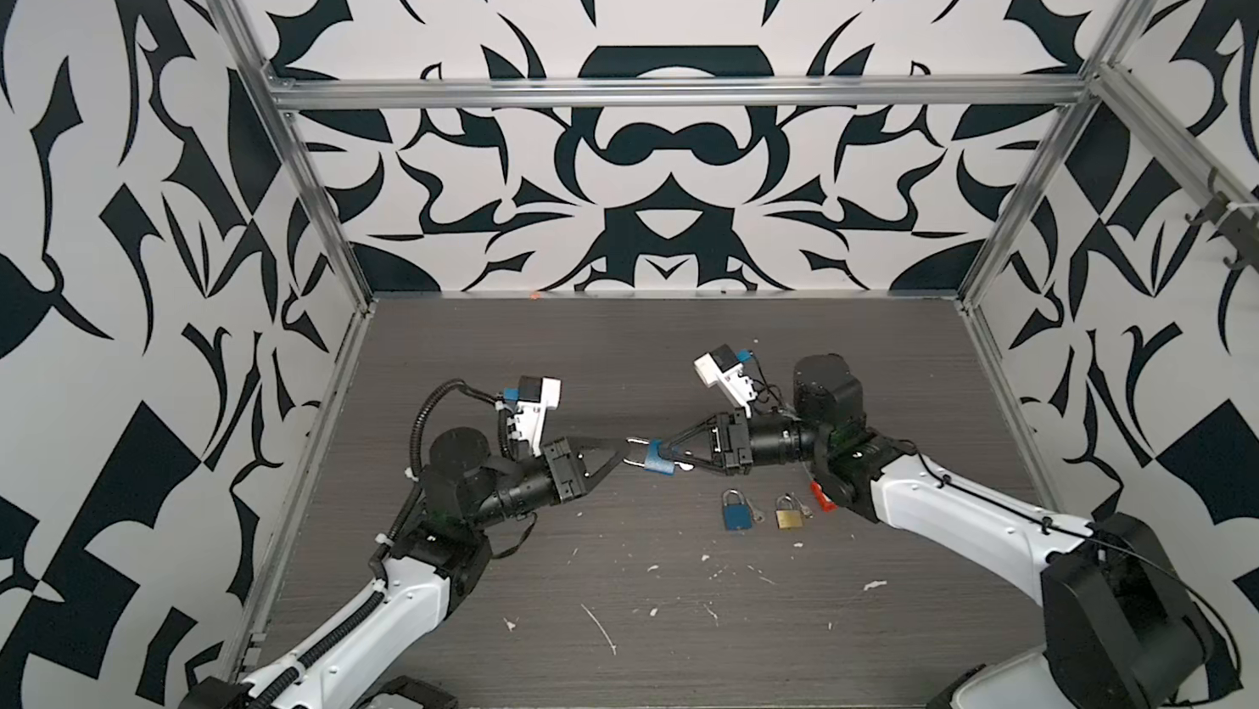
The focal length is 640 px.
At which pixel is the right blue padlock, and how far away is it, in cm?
(736, 518), 95.7 cm
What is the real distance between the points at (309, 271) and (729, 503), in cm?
81.3
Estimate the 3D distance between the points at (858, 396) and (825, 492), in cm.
10.6
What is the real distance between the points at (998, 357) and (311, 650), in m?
1.207
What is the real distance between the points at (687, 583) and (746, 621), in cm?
9.2
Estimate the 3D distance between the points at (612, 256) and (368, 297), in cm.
48.9
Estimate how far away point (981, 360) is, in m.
1.192
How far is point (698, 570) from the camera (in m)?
0.904
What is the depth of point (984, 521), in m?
0.528
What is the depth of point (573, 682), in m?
0.814
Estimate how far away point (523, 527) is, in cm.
69.7
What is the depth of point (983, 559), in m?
0.538
